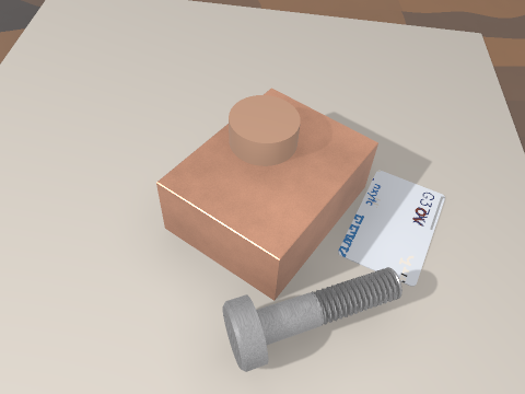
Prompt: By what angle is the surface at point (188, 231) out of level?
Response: About 90°

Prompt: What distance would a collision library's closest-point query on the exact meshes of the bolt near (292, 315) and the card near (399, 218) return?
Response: About 0.016 m

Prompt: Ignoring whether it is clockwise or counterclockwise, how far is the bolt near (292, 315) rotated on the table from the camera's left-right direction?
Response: About 19°

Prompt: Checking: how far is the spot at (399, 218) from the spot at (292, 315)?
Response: About 0.122 m

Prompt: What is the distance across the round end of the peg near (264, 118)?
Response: About 0.044 m

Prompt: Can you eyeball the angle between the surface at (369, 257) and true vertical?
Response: About 90°

